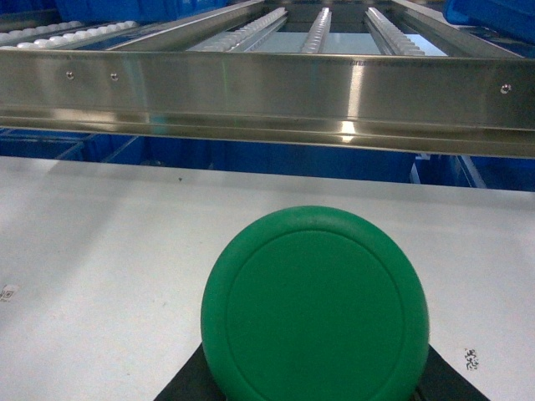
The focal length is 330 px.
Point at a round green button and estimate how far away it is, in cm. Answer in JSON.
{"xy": [314, 312], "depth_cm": 6.4}
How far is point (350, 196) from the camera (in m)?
0.44
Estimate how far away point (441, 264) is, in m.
0.36
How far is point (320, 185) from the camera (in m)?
0.46
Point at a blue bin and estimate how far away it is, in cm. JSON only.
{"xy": [512, 17], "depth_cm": 39.7}
